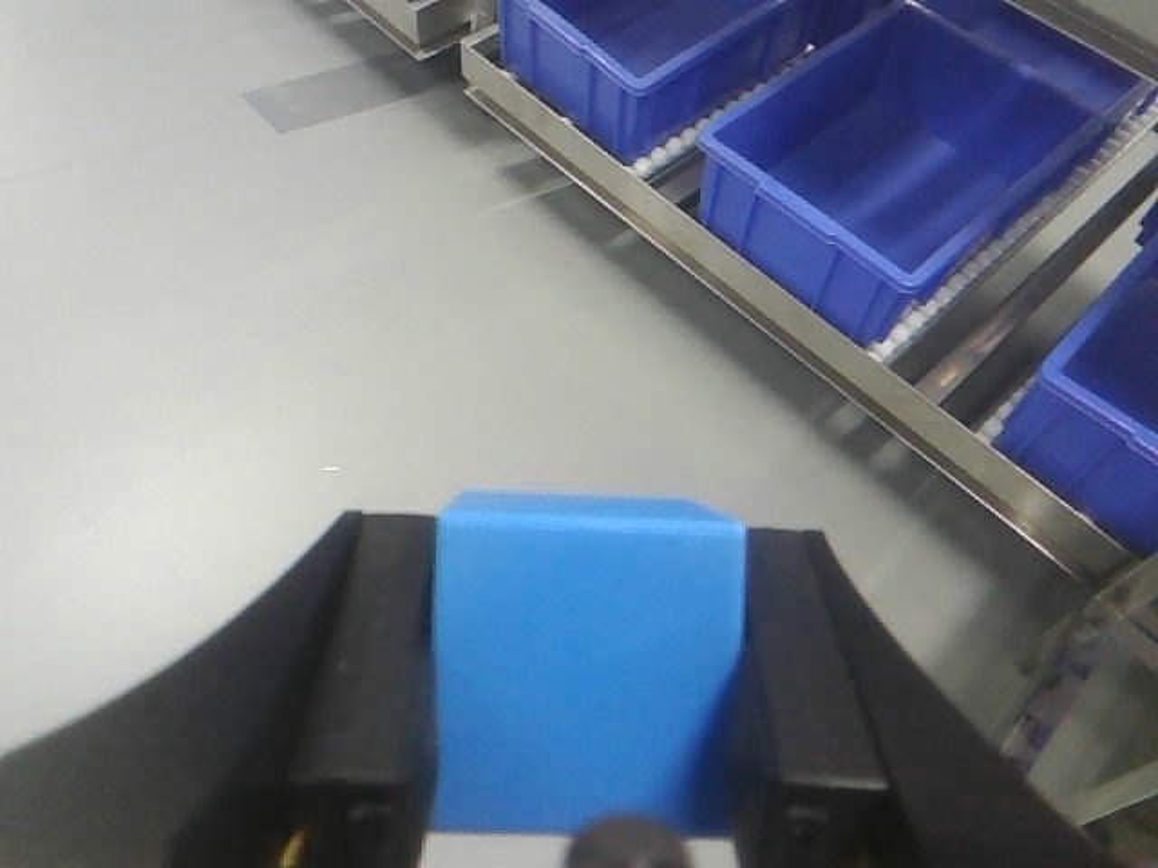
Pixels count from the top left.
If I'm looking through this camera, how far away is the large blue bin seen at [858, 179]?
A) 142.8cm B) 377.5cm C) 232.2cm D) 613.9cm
A

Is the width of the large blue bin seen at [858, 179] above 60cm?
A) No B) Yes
A

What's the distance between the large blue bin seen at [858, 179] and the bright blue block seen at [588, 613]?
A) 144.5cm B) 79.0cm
A

